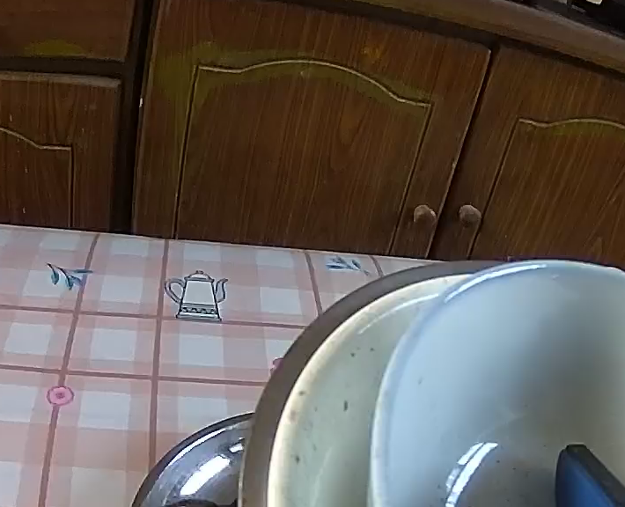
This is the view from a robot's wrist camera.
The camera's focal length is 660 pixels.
1. For the cream plate at [316, 469] and point [311, 12], whose distance to the camera is larger?
point [311, 12]
2. From where this photo was taken, how far away is point [248, 370]?
around 46.2cm
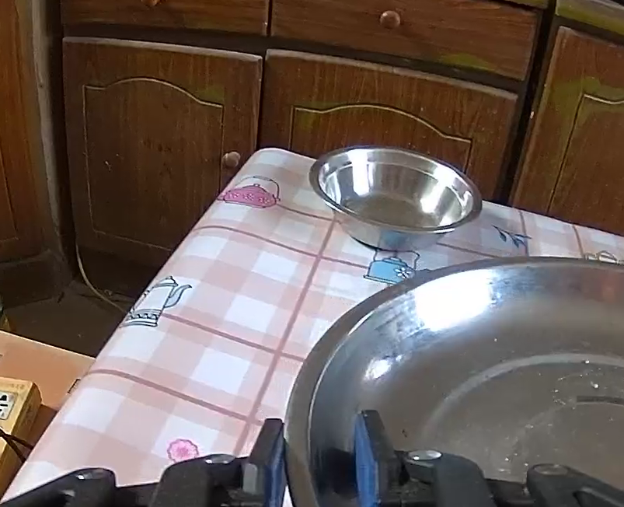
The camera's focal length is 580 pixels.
3. For the small steel bowl at [396, 197] and point [3, 290], whose distance to the camera is larger?
point [3, 290]
4. From where this photo was taken, how far away is point [464, 337]?
around 20.2cm
